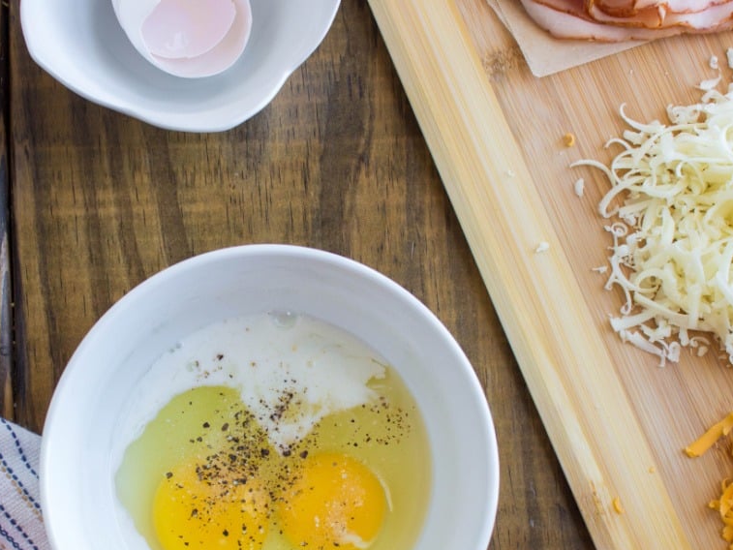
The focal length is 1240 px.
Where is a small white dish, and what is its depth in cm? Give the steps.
Position in the image: (120, 548)
Endpoints: (44, 510), (494, 437)
Size in pixels = √((494 − 44)² + (510 − 437)²) = 456 px
Real size ≈ 14.3 cm
Distance from the camera = focal length × real size ÷ size in pixels = 1240 × 14.3 ÷ 456 = 38.9 cm
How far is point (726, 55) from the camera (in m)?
0.45
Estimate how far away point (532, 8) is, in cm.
44.4
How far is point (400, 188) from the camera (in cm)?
44.0
